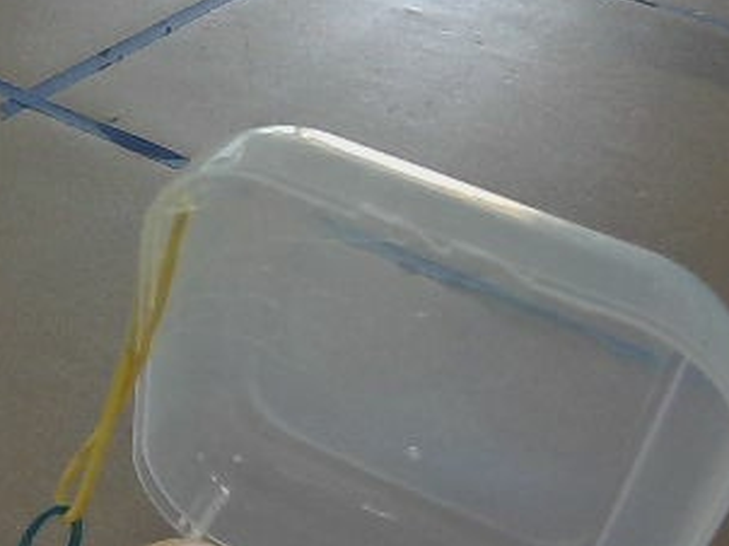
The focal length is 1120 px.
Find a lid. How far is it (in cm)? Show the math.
Pixel: (442, 411)
Edge pixels: (139, 313), (720, 528)
Apparent size = √((720 - 139)² + (528 - 313)²) = 620 px
True size ≈ 11.1 cm
Distance = focal length × true size / apparent size = 1120 × 11.1 / 620 = 20.1 cm
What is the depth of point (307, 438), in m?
0.23
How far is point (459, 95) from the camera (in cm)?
56.9
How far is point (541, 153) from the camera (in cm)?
52.6
